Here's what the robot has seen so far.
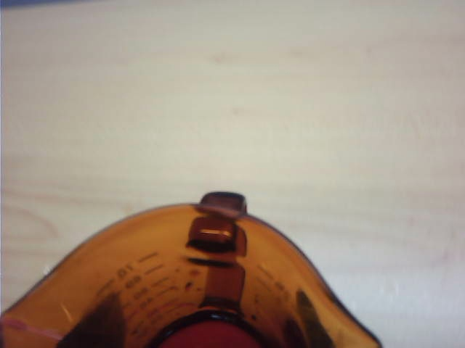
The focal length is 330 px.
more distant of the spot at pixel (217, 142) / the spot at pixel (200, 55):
the spot at pixel (200, 55)
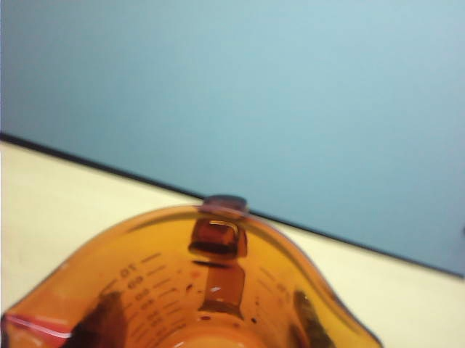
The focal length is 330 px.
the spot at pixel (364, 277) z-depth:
47.0 cm
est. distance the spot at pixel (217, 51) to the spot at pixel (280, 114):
11.5 cm
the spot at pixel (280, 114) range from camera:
44.9 cm
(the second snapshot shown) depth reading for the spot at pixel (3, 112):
52.4 cm
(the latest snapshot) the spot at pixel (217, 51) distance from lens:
42.5 cm
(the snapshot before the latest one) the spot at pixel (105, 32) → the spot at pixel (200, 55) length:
14.8 cm
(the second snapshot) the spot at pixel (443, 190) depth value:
46.4 cm
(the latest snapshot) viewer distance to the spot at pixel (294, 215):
52.3 cm
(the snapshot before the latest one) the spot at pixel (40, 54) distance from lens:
36.1 cm
